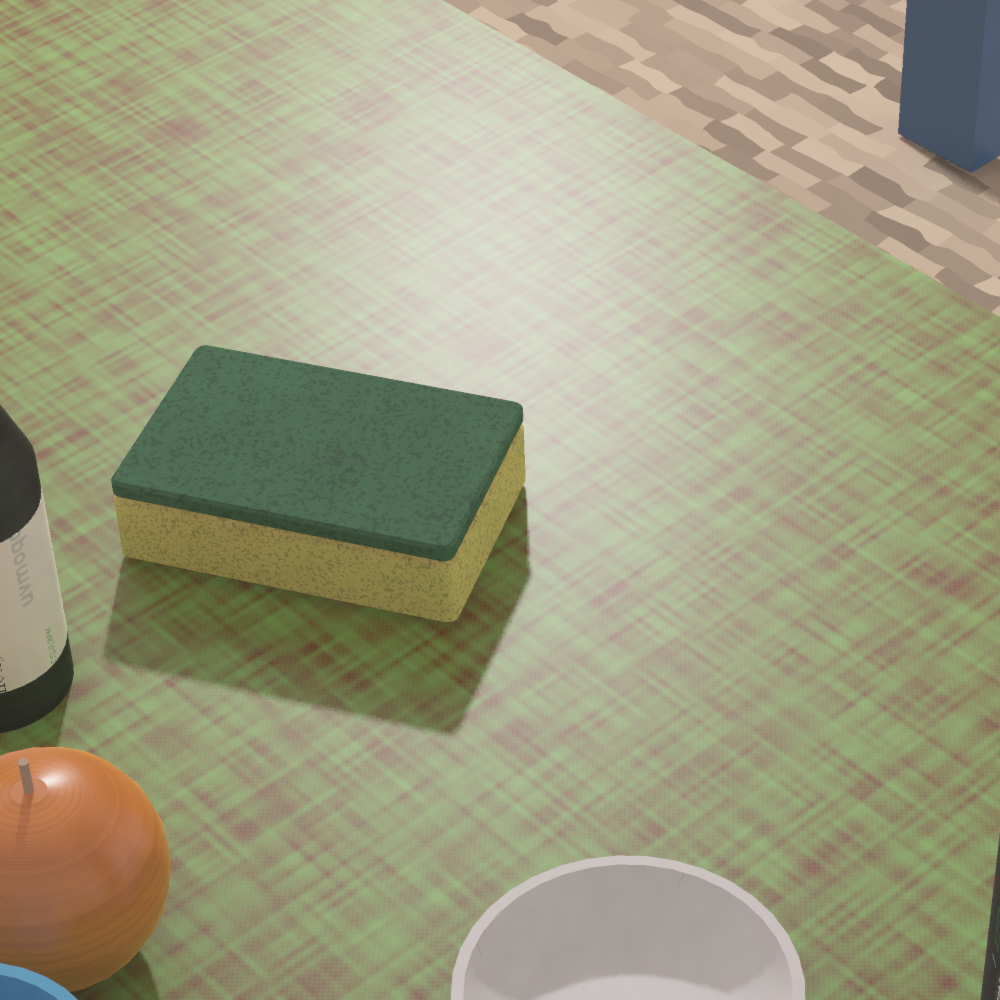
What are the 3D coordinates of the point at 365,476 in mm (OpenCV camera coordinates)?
(-38, -7, 829)

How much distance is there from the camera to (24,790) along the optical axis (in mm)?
703

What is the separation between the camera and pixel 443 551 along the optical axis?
2.645 feet

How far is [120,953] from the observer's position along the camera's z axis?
71.0cm

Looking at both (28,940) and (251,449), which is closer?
(28,940)

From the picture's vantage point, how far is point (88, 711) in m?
0.805

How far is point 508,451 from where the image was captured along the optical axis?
847 mm

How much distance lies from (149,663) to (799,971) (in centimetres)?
21.7

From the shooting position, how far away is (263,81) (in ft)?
3.417

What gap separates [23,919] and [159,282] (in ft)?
1.019

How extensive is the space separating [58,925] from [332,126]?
1.315 feet

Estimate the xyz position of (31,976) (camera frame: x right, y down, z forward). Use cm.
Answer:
(-10.2, 10.4, 63.4)

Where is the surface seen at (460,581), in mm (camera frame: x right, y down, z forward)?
(-11, 23, 820)

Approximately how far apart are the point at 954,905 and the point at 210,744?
0.671ft

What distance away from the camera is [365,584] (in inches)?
32.46

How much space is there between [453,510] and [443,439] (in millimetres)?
31

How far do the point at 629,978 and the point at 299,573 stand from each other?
17.1cm

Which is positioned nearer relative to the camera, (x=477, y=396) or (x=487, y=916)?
(x=487, y=916)

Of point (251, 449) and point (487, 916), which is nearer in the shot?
point (487, 916)

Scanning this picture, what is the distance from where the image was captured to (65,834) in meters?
0.697

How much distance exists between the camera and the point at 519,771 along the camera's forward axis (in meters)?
0.782
